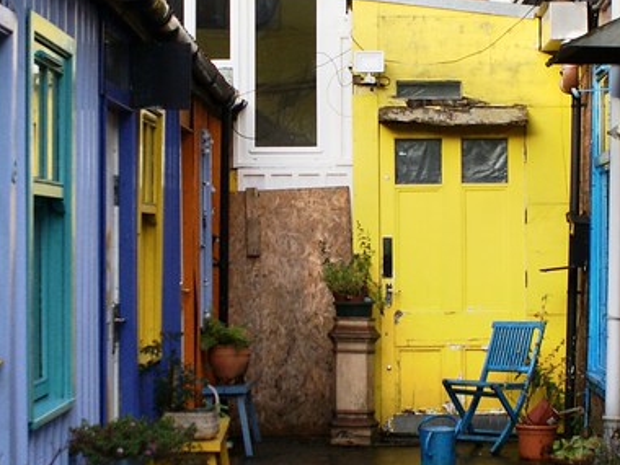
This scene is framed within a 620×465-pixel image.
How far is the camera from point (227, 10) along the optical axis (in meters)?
14.3

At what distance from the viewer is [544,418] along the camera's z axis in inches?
460

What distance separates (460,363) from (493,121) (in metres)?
2.25

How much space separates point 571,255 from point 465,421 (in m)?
1.68

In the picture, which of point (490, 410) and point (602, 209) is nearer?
point (602, 209)

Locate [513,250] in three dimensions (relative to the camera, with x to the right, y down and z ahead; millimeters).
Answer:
(1870, 165, 13347)

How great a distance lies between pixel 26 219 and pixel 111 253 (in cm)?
200

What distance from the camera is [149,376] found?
9594mm

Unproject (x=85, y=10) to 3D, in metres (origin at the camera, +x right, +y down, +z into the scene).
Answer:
(-1.18, -1.17, 7.67)

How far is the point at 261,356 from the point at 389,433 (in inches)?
54.0

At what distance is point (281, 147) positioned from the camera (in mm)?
13905

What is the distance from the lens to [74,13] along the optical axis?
736 cm

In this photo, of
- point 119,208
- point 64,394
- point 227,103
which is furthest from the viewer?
point 227,103

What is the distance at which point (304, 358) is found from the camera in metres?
13.5

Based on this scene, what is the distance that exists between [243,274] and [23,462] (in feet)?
24.3

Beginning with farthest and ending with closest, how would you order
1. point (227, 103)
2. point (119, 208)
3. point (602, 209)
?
1. point (227, 103)
2. point (602, 209)
3. point (119, 208)

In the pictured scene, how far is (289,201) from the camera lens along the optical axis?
13.7 meters

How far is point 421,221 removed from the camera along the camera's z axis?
13445 mm

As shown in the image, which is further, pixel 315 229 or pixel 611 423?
pixel 315 229

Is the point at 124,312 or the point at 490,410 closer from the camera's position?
the point at 124,312

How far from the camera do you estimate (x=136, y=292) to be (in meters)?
9.01

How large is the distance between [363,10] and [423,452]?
471 centimetres

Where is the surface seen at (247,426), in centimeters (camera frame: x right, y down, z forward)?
(-51, 159, 1201)
